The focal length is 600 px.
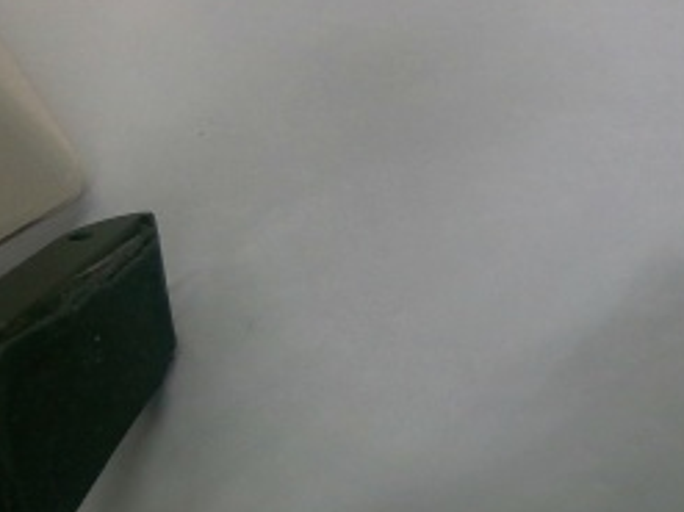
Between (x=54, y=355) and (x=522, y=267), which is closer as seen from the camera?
(x=54, y=355)

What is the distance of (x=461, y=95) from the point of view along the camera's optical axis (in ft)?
0.375

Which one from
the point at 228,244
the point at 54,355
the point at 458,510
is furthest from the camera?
the point at 228,244

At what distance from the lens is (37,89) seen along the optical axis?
12.2 cm

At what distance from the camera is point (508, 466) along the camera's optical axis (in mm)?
87

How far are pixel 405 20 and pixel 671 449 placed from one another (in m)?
0.094

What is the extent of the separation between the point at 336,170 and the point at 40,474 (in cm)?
6.6

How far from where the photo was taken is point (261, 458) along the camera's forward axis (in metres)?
0.092

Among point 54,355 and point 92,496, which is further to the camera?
point 92,496

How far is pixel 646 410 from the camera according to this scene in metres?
0.088

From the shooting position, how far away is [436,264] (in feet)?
0.332

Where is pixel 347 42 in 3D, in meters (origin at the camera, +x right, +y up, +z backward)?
(0.001, 0.043, -0.122)

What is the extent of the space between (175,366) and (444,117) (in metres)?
0.064

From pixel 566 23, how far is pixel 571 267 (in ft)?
0.181

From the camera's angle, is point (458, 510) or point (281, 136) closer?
point (458, 510)

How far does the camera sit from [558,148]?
10.8 cm

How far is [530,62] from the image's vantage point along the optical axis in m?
0.116

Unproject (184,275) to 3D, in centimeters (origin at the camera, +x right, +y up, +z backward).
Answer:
(-2.6, -0.3, -10.4)

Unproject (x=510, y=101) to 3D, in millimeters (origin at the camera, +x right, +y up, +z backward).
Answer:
(33, 30, -113)

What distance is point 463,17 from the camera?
12.2 centimetres

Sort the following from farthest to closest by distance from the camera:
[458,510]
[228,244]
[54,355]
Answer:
1. [228,244]
2. [458,510]
3. [54,355]

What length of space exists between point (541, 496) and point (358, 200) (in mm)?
57

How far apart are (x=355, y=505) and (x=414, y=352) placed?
0.024 meters
